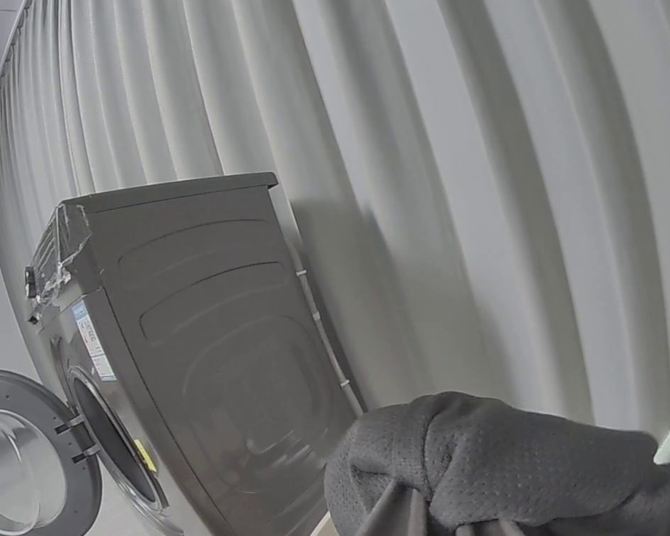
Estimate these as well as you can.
> Estimate depth: the surface at (322, 354).
The surface at (322, 354) appears at a camera distance of 765 mm.
> Of the surface at (405, 269) and the surface at (216, 492), which has the smaller depth?
Of the surface at (405, 269) and the surface at (216, 492), the camera is closer to the surface at (216, 492).
> Could you estimate how far the surface at (155, 431) is from the camera?
The depth at the surface at (155, 431) is 479 mm.
> From where the camera stands, is the surface at (104, 287) or the surface at (344, 410) closer?
Of the two, the surface at (104, 287) and the surface at (344, 410), the one nearest the camera is the surface at (104, 287).
> What's the distance from my viewpoint to the surface at (564, 9)?
The surface at (564, 9) has a depth from the camera of 483 mm.
> Quick check: how far is the surface at (405, 269) from the surface at (344, 410)?
The straight-line distance between the surface at (405, 269) and the surface at (344, 410) is 330 mm.
